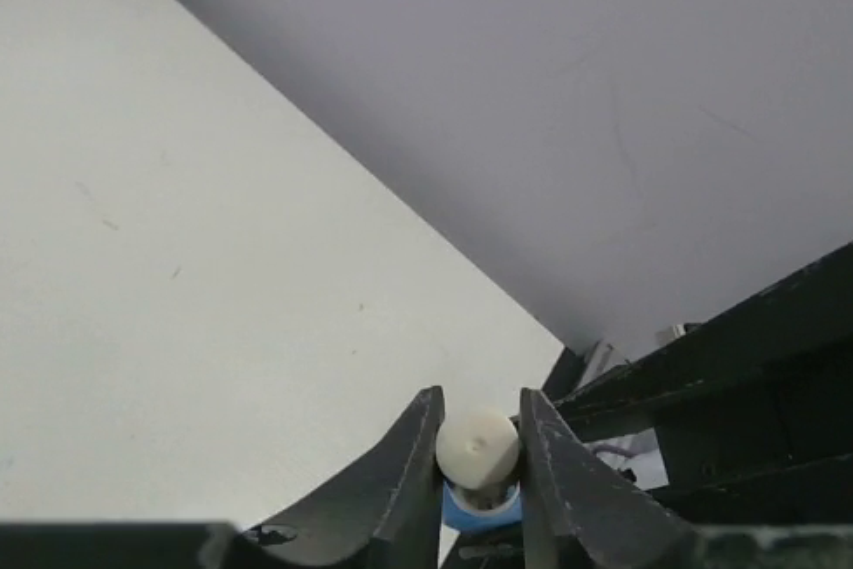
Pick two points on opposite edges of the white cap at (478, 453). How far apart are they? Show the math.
Physical size ≈ 1.4 cm
Edge pixels: (467, 412), (487, 486)
Size in the image = √((487 - 467)² + (486 - 412)²) = 77 px
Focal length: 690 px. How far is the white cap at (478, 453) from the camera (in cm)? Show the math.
Depth = focal length · physical size / size in the image = 690 · 1.4 / 77 = 12.5 cm
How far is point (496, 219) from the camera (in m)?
0.83
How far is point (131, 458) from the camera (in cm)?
50.5
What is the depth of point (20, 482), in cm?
46.0
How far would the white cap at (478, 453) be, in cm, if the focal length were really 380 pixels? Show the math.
Depth = focal length · physical size / size in the image = 380 · 1.4 / 77 = 6.9 cm
